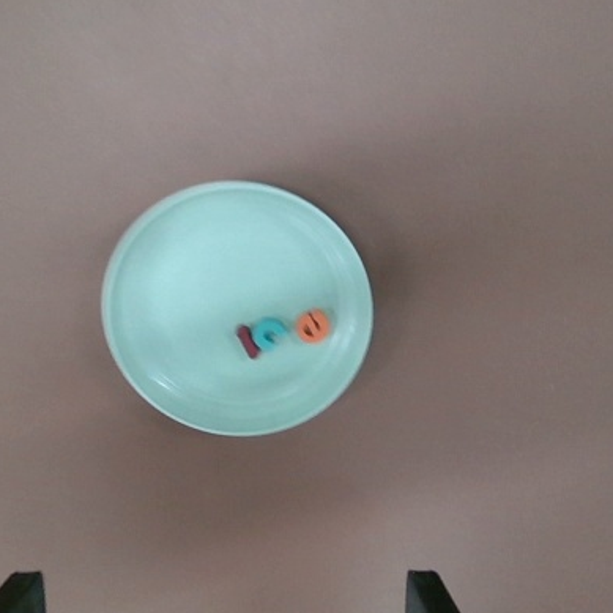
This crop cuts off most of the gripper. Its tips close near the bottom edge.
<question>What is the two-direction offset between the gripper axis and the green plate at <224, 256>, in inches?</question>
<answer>Left: 0.8 in, up: 4.3 in</answer>
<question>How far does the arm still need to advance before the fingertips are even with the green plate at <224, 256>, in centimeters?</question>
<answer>About 30.0 cm</answer>
